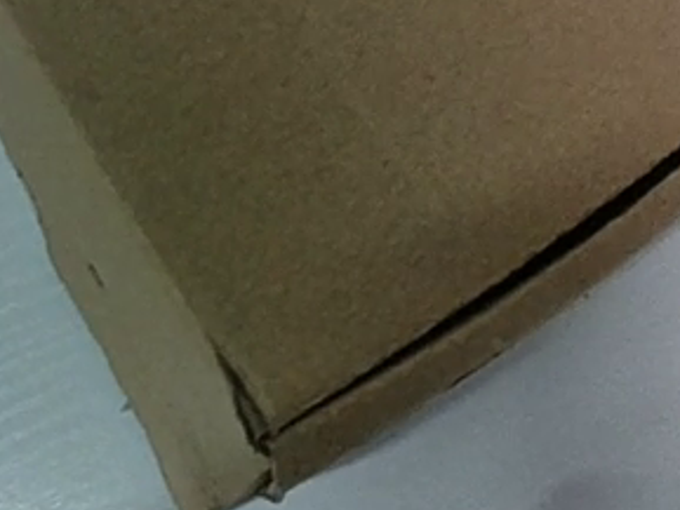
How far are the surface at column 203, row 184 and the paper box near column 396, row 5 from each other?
Straight line: 3.8 centimeters.
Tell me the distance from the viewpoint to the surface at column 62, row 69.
The depth is 9.8 centimeters.
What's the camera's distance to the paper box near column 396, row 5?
Close to 10.8 centimeters.
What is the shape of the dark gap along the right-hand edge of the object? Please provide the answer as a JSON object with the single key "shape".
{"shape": "long, narrow wedge"}
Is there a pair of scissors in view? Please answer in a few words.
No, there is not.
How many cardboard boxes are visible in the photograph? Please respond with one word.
One
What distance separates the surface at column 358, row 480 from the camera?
The depth is 14.6 centimeters.
